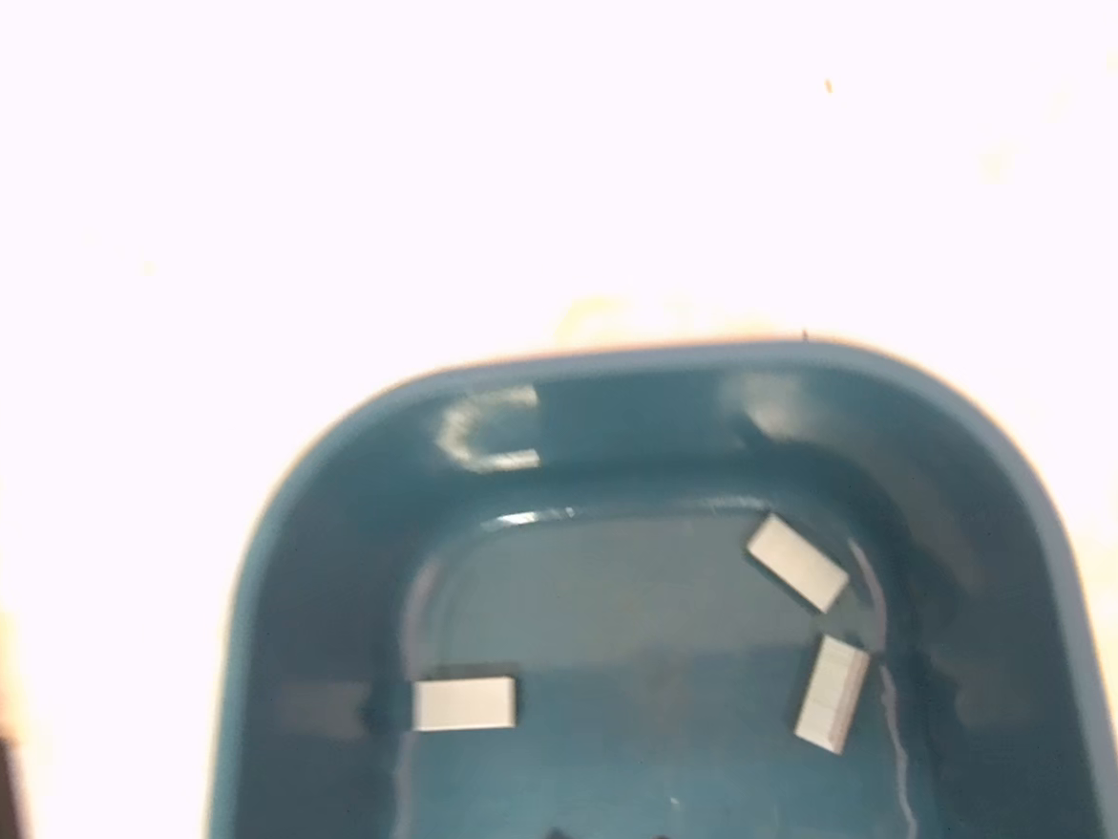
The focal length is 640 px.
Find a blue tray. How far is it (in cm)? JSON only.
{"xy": [516, 523], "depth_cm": 18.9}
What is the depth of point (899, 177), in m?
0.212
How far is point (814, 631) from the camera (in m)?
0.178
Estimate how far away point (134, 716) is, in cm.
19.5
